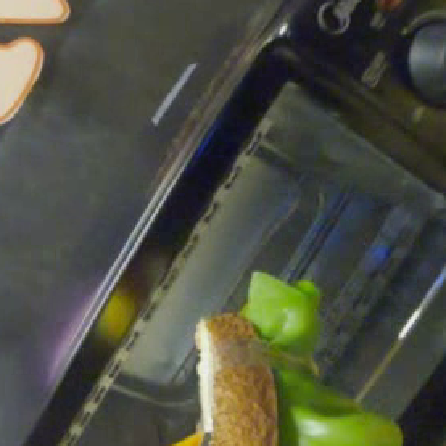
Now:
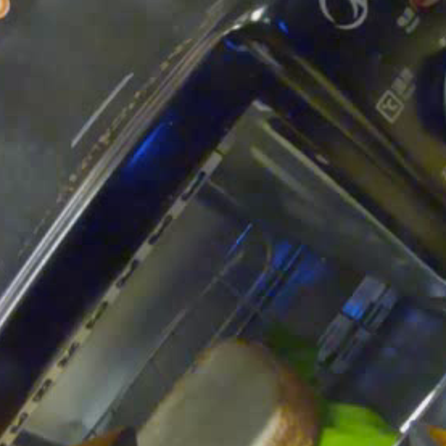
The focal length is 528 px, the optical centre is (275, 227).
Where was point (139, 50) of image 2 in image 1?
[192, 38]
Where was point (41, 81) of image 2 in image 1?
[108, 73]
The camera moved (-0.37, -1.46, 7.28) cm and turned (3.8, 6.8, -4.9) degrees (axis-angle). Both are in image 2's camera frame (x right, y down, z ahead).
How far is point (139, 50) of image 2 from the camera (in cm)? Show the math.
Match in image 1: (192, 38)
Lens distortion: too large to triangulate
Estimated depth ~ 56.0 cm
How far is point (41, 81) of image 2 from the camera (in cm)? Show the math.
Match in image 1: (108, 73)
Lens distortion: too large to triangulate
Estimated depth ~ 51.8 cm
